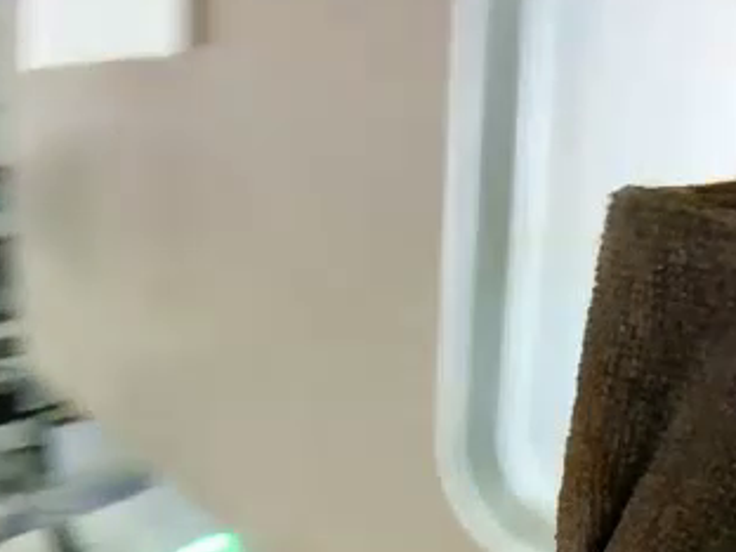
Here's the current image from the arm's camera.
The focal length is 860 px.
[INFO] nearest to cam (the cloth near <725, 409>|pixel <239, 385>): cloth near <725, 409>
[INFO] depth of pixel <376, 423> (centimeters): 46.3
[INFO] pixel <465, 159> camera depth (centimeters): 35.5
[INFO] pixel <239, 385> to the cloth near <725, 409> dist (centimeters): 49.3
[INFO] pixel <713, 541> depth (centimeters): 10.4
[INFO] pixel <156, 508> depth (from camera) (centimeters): 89.8
